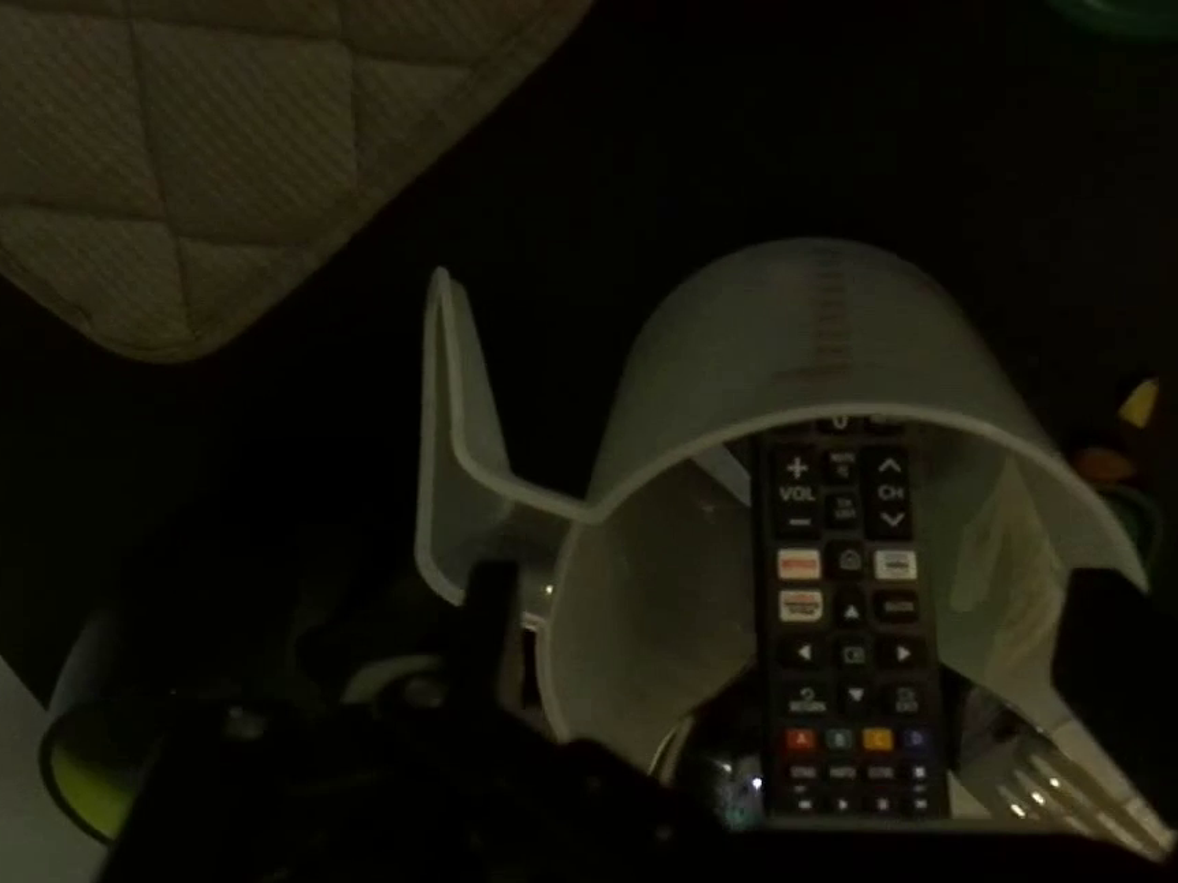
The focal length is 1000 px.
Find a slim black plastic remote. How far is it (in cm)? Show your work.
Position in the image: (842, 618)
Edges: (757, 624), (930, 615)
Apparent span = sqrt((930 - 757)**2 + (624 - 615)**2) = 173 px
Physical span ~ 4.1 cm
Distance = focal length * physical span / apparent span = 1000 * 4.1 / 173 = 23.7 cm
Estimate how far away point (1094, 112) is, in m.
0.25
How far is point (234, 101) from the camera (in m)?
0.25
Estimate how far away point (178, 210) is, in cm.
27.1
